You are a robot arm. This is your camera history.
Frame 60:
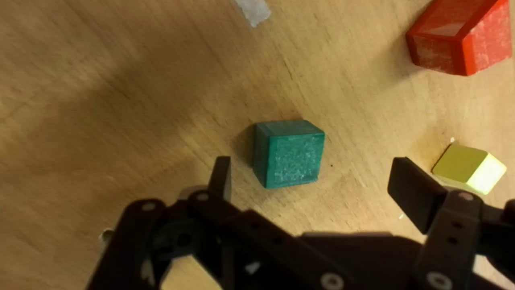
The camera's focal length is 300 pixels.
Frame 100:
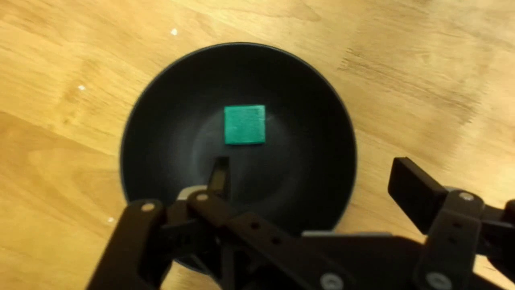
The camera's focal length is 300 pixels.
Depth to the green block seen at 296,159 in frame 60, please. From the lens, the green block seen at 296,159 in frame 60 is about 16.5cm away.
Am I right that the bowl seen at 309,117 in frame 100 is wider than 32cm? No.
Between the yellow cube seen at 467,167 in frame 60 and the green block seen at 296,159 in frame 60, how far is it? Straight-line distance, the green block seen at 296,159 in frame 60 to the yellow cube seen at 467,167 in frame 60: 14.3cm.
